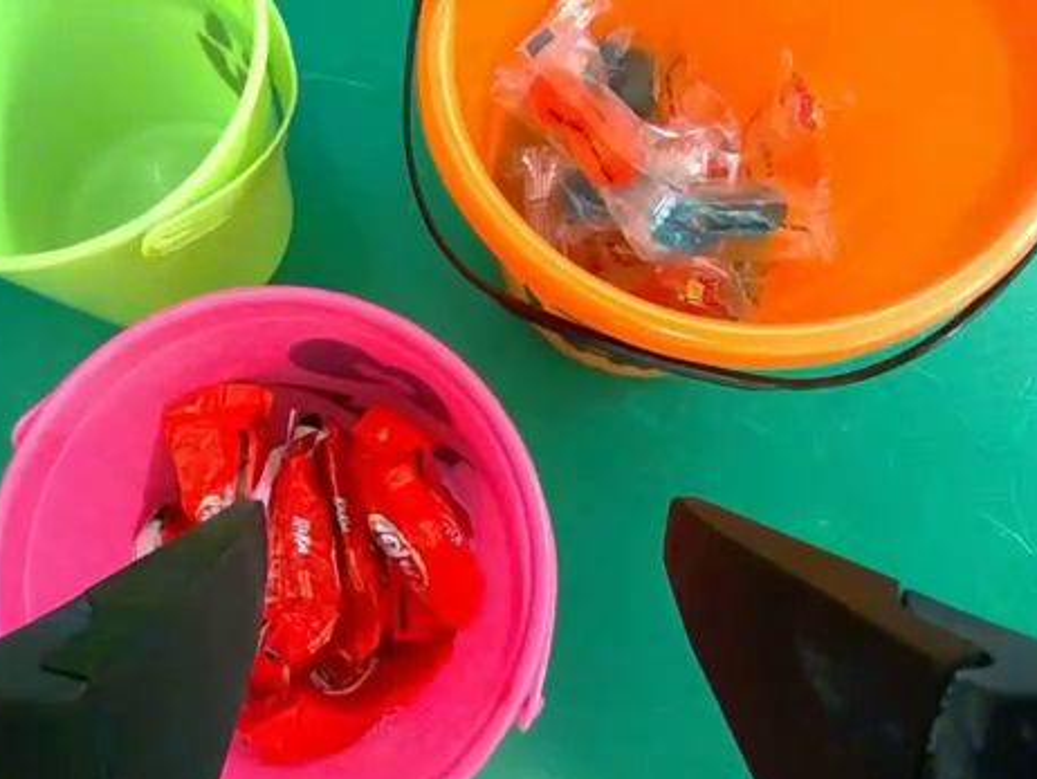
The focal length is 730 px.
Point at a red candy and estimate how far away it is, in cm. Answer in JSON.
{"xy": [214, 423], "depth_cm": 24.1}
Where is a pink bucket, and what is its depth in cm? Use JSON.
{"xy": [310, 340], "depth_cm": 22.1}
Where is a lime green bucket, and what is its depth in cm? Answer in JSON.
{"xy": [50, 133], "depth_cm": 31.4}
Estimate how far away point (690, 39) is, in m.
0.26
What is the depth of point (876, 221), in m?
0.22
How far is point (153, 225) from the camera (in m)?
0.21
